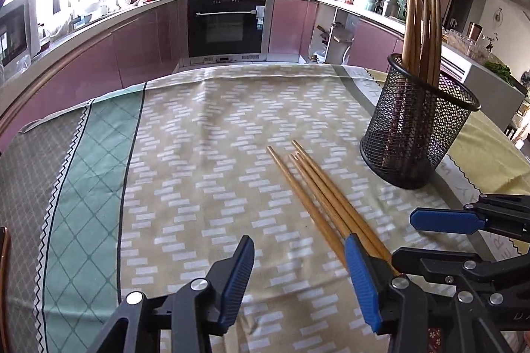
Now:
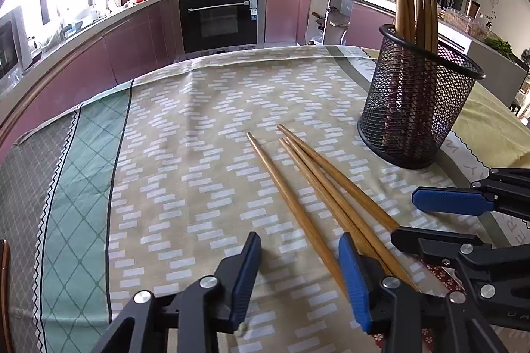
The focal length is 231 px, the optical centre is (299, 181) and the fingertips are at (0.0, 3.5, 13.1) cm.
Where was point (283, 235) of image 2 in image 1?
[291, 243]
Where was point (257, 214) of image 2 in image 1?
[267, 223]
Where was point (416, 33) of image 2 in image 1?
[420, 63]
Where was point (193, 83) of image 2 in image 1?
[206, 93]
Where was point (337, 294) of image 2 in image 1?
[338, 297]
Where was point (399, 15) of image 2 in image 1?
[406, 45]
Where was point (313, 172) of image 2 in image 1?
[319, 187]
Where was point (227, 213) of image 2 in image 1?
[240, 220]
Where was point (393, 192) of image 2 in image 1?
[389, 209]
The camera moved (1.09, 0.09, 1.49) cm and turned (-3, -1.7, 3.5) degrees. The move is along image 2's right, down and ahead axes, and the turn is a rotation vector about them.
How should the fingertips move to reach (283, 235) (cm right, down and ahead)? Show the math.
In image 1: (291, 243)
Lens distortion: small
Corrected for the turn = (291, 243) rotated by (3, 1.7, -3.5) degrees = (301, 230)
Shift in x = 301 − 283 = 18 px
Pixels from centre = 301 − 299 = 2 px
Depth = (focal length × move right − pixels from centre × move ahead) ÷ shift = (231 × 1.09 − 2 × 1.49) ÷ 18 = (251.79 − 2.98) ÷ 18 = 248.81 ÷ 18 = 13.8 cm
Right of the camera = (x − centre x) × depth ÷ focal length = (283 − 299) × 13.8 ÷ 231 = -1.0 cm
Down from the camera = (y − centre y) × depth ÷ focal length = (235 − 181) × 13.8 ÷ 231 = 3.2 cm
Offset = (right, down, depth) − fingertips = (-1.0, 3.2, 13.8) − (0.0, 3.5, 13.1) = (-1.0, -0.3, 0.7) cm
Between the fingers? maybe
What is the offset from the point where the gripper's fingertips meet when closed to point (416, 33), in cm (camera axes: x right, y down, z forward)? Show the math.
In image 1: (420, 63)
Lens distortion: too large to triangulate
Depth by eye ≈ 15.0 cm
Right of the camera ≈ 10.2 cm
Down from the camera ≈ -12.9 cm
Offset = (right, down, depth) − fingertips = (10.2, -12.9, 15.0) − (0.0, 3.5, 13.1) = (10.2, -16.4, 1.9) cm
Between the fingers? no
